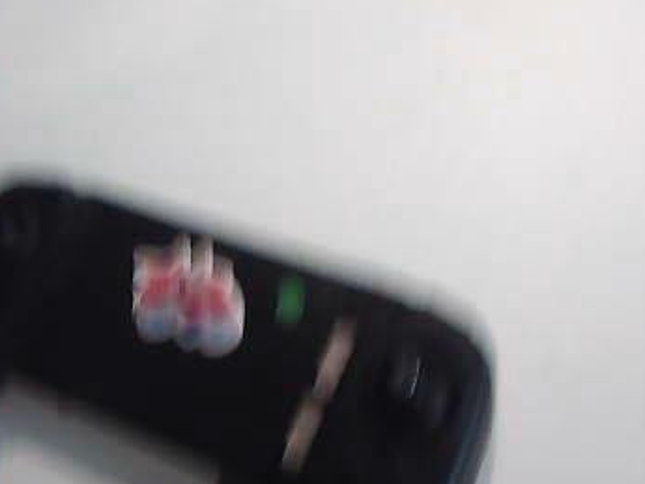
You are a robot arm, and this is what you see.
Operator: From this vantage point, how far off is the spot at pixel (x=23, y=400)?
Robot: Around 340 mm.
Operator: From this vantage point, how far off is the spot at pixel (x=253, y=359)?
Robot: Around 283 mm.
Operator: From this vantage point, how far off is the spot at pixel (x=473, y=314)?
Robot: Around 301 mm.
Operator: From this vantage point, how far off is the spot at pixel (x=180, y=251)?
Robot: Around 306 mm.
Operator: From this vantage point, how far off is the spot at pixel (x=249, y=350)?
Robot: Around 284 mm.
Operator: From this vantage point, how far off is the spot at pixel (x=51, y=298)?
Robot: Around 311 mm.
